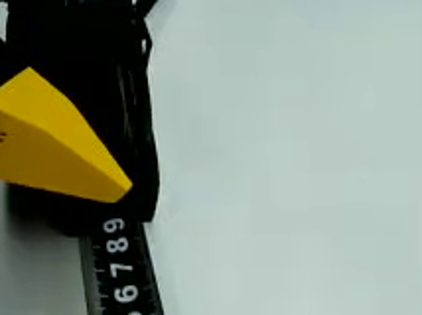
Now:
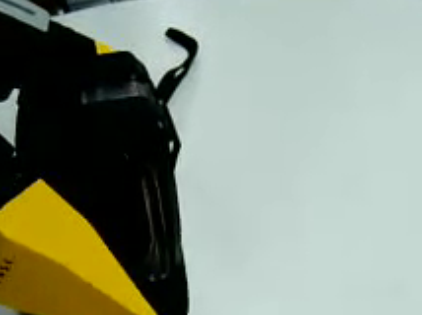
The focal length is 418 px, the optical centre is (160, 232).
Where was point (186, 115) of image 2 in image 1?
[162, 29]
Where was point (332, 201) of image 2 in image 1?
[300, 108]
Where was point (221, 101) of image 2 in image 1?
[199, 18]
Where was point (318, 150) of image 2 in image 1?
[289, 64]
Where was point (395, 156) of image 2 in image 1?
[364, 74]
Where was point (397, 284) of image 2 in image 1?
[359, 185]
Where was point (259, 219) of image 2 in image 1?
[229, 121]
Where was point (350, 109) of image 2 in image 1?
[323, 30]
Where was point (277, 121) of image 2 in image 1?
[251, 36]
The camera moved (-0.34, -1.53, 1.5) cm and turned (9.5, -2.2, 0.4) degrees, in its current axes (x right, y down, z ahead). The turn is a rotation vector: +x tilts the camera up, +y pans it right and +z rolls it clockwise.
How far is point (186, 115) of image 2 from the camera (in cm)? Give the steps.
Match in image 1: (162, 29)
Lens distortion: too large to triangulate
Depth ≈ 23.4 cm
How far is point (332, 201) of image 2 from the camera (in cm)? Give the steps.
Match in image 1: (300, 108)
Lens distortion: too large to triangulate
Depth ≈ 18.4 cm
